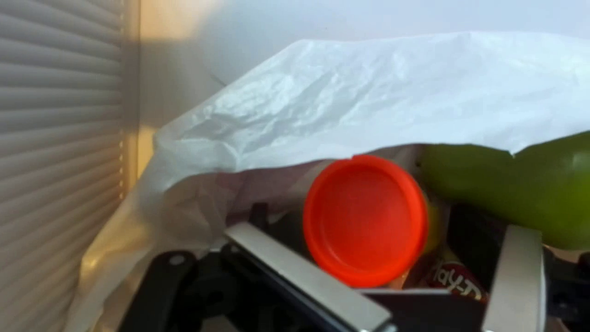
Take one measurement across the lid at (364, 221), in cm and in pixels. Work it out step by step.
Real span ≈ 4.4 cm
Opposite edges: (303, 221), (427, 221)
Apparent span = 427 - 303 = 124 px
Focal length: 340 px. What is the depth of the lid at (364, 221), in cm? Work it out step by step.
Depth = focal length * real span / apparent span = 340 * 4.4 / 124 = 12.1 cm
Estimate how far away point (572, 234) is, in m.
0.133
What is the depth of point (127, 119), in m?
0.164
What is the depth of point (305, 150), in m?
0.121
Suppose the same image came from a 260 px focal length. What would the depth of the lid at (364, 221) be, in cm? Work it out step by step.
Depth = focal length * real span / apparent span = 260 * 4.4 / 124 = 9.2 cm
